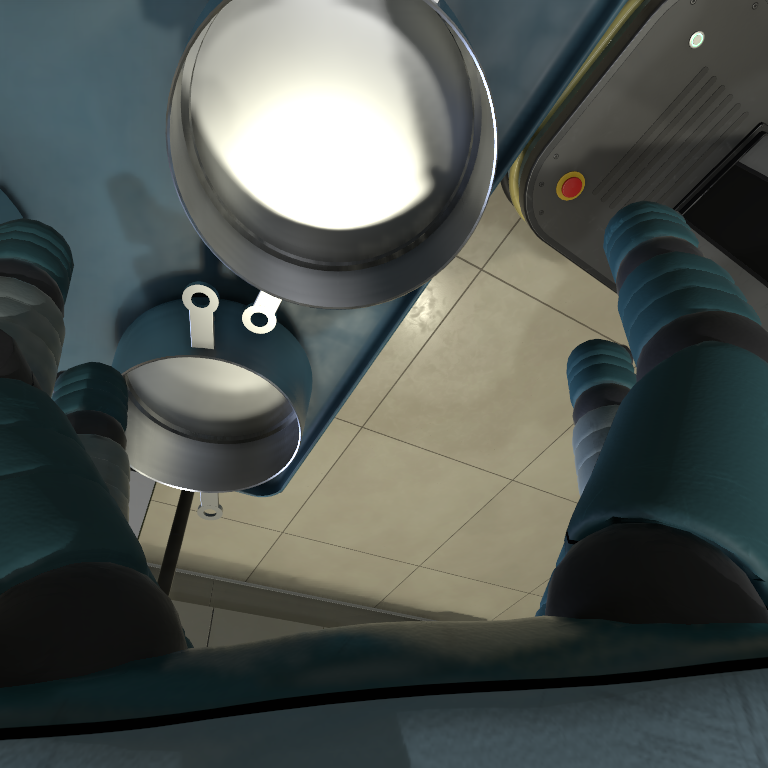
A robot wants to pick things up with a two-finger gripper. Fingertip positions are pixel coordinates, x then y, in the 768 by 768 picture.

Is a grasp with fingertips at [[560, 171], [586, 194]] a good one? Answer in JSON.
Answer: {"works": true}

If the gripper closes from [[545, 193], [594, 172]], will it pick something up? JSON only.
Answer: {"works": true}

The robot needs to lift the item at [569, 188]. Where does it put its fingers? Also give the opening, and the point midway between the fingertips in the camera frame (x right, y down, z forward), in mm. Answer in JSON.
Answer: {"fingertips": [[557, 199], [584, 172]], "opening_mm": 56, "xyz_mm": [308, -326, 856]}

